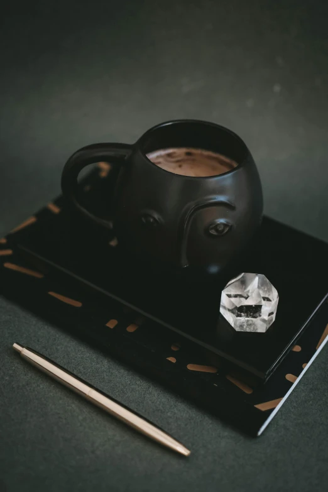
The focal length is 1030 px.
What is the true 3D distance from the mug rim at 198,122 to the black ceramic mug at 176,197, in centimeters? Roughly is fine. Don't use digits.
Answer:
seven centimetres
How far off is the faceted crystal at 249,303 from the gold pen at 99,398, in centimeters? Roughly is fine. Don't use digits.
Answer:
eleven centimetres
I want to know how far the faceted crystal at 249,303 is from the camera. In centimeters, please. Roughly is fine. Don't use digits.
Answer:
sixty-four centimetres
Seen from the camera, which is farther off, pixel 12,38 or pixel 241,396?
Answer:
pixel 12,38
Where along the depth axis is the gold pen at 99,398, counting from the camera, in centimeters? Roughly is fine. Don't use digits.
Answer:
sixty-three centimetres
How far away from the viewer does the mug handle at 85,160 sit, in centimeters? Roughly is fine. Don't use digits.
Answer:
sixty-six centimetres
